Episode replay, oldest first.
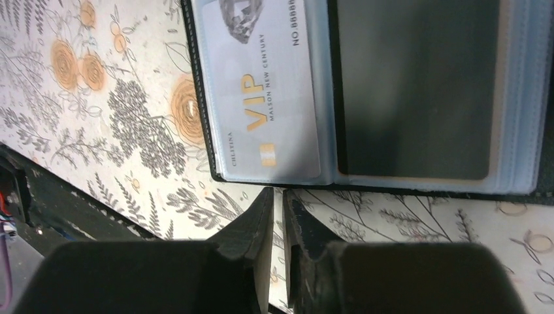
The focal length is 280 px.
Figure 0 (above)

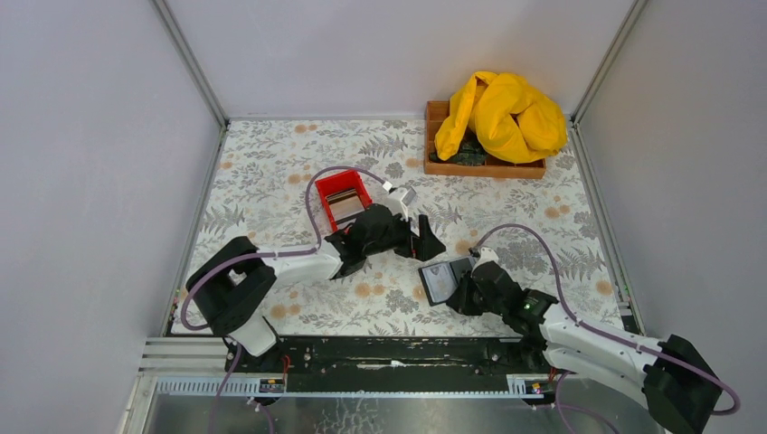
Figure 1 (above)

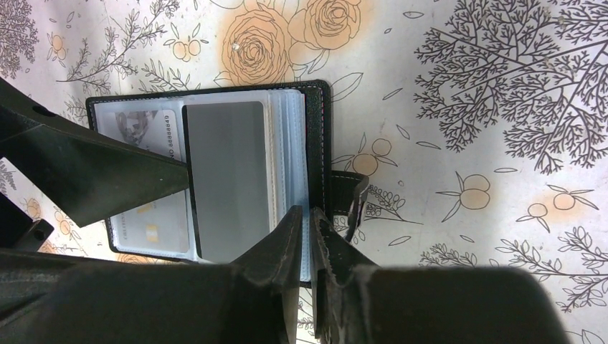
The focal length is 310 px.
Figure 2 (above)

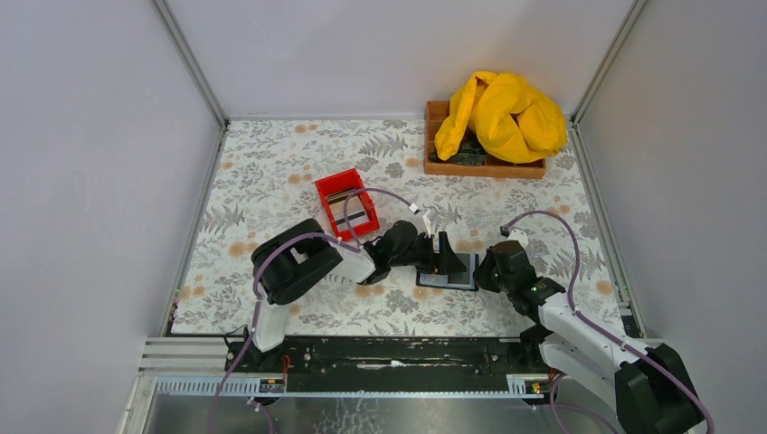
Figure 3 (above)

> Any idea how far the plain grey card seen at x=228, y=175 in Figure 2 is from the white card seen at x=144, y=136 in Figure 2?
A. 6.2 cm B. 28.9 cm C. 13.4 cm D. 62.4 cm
A
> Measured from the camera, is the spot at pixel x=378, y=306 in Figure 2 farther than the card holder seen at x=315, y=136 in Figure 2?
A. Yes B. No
B
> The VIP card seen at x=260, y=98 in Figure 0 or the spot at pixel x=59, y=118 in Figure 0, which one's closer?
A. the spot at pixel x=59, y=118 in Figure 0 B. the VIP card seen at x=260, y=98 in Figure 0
B
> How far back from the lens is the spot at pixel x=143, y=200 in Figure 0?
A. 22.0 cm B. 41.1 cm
A
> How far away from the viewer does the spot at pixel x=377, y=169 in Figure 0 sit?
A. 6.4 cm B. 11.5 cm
B
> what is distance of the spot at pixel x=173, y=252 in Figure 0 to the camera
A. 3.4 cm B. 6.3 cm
A
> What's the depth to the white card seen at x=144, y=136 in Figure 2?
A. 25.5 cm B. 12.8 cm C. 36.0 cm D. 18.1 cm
D
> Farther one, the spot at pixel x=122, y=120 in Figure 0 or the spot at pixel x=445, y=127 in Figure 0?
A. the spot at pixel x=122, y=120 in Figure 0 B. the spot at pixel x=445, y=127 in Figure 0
A
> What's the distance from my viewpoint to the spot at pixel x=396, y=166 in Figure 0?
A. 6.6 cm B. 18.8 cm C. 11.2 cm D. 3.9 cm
C
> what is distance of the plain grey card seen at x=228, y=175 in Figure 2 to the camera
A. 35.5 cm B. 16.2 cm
B
